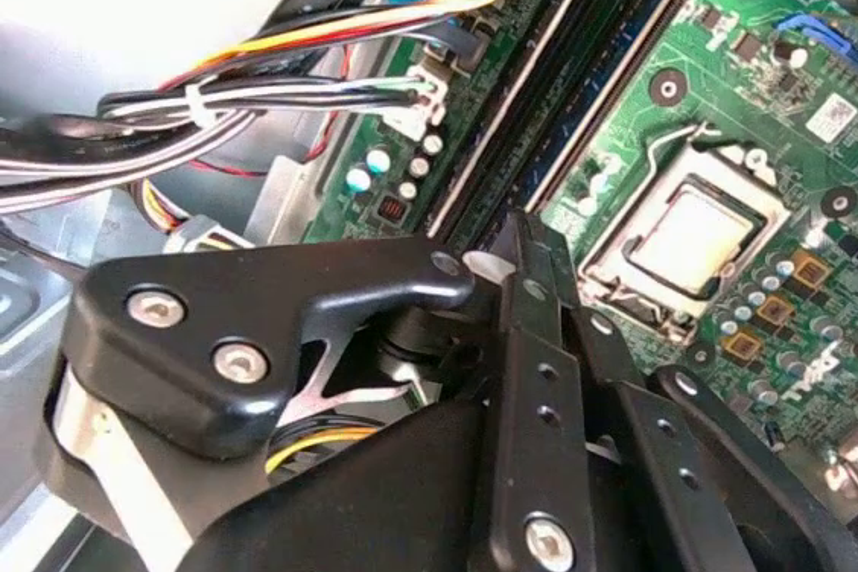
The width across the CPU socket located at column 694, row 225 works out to 6.6 cm.
